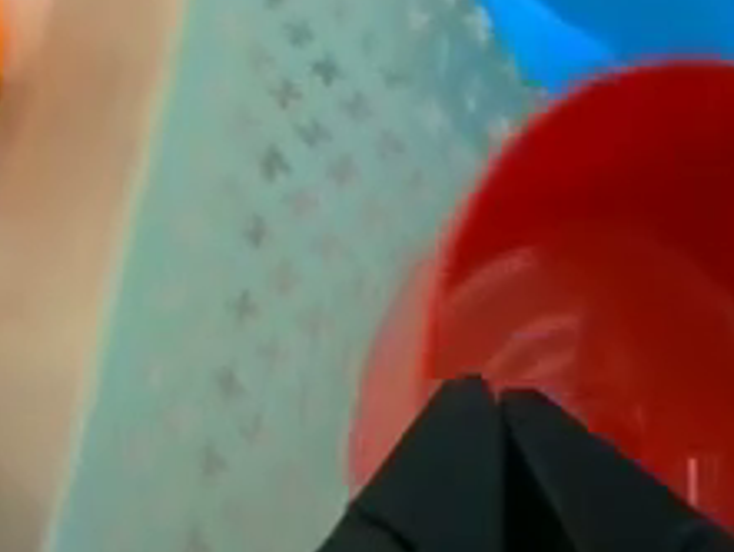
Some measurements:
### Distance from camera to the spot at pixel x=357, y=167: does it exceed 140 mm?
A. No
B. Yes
B.

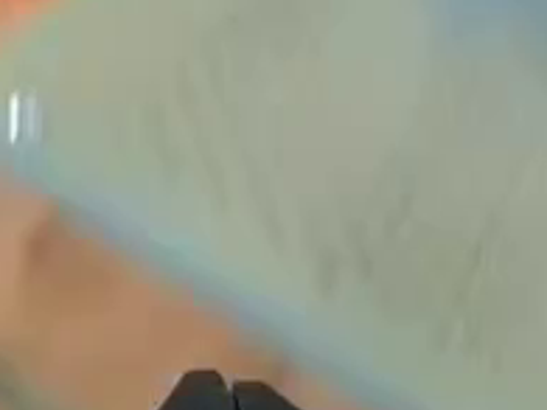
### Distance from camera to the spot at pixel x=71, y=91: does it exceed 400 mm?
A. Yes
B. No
B.

